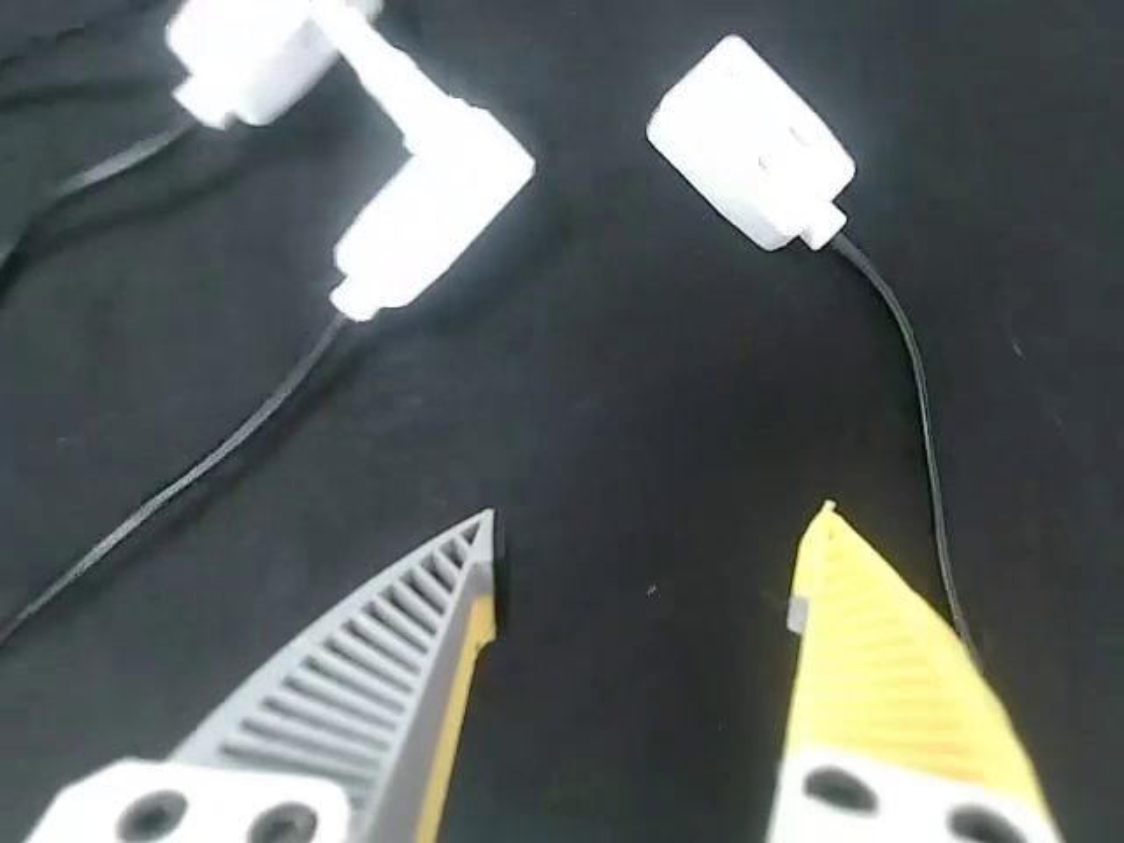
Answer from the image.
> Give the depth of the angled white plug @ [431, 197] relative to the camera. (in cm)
18.7
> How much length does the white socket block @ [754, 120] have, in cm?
5.7
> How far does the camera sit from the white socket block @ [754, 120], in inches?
8.2
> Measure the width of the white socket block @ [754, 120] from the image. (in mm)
34
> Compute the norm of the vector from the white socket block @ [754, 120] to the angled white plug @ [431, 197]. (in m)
0.087
